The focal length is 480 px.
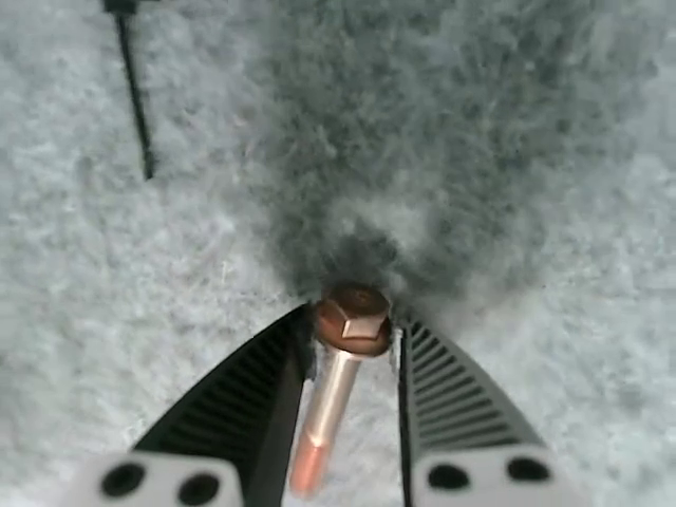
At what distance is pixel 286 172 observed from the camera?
109 millimetres

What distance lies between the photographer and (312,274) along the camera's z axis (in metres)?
0.119

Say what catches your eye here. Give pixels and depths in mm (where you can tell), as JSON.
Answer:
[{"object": "thin black cable", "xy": [135, 95]}, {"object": "copper bolt", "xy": [340, 370], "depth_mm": 116}]

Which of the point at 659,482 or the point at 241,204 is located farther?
the point at 659,482

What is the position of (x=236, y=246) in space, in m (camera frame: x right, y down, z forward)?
(-0.024, -0.002, 0.115)

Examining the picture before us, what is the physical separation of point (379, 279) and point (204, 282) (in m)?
0.044

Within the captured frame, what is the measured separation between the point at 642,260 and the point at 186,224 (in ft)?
0.364

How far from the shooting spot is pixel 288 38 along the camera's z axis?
9.8 centimetres

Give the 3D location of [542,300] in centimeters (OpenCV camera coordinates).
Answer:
(5.2, 1.2, 12.2)

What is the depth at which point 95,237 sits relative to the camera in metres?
0.112

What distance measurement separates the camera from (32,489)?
0.484ft

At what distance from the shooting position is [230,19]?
3.76 inches

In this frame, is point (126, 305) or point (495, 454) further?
point (126, 305)

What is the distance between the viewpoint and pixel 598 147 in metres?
0.107

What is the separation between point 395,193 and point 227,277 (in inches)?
1.81

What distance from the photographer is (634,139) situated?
0.348 ft

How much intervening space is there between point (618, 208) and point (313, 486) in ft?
0.359

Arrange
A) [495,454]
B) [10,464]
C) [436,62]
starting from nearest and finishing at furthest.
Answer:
[495,454] → [436,62] → [10,464]
